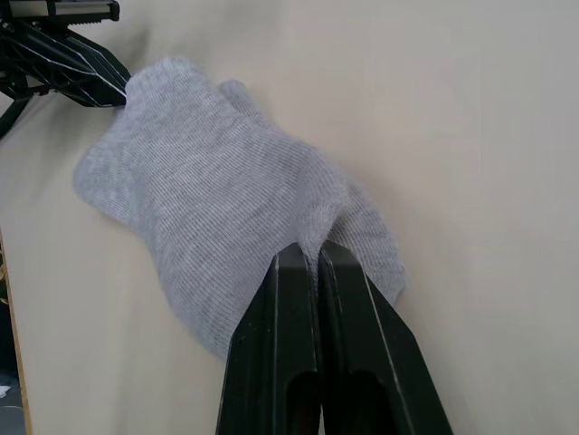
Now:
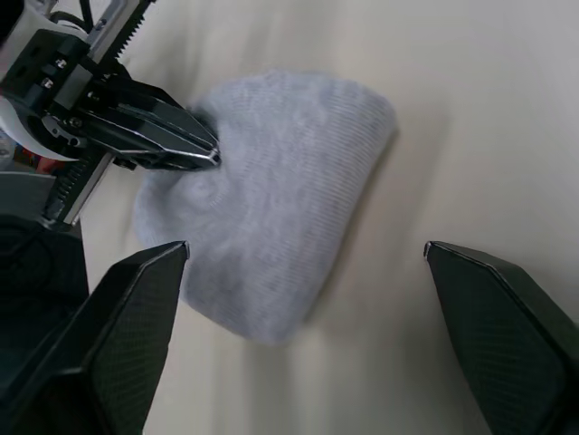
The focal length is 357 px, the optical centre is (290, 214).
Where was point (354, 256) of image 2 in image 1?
hidden
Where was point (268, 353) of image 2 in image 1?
hidden
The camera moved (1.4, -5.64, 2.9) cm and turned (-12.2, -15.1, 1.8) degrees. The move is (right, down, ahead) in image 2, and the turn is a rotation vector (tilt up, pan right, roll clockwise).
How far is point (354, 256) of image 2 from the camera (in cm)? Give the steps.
Same point in image 1: hidden, so can't triangulate
Estimated depth ≈ 10.9 cm
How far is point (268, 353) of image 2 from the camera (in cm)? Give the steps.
Same point in image 1: hidden, so can't triangulate
Estimated depth ≈ 12.0 cm
